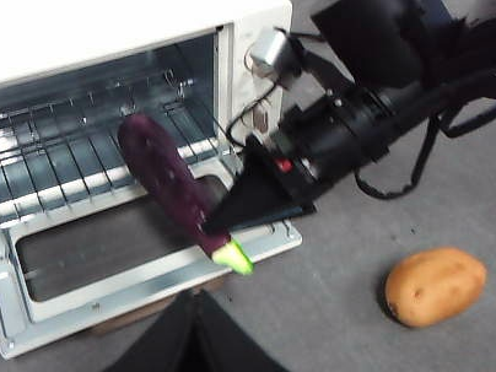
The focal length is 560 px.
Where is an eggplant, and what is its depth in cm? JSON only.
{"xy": [166, 181], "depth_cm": 50.6}
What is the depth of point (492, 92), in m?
0.380
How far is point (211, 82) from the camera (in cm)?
59.9
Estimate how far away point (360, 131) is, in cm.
39.5
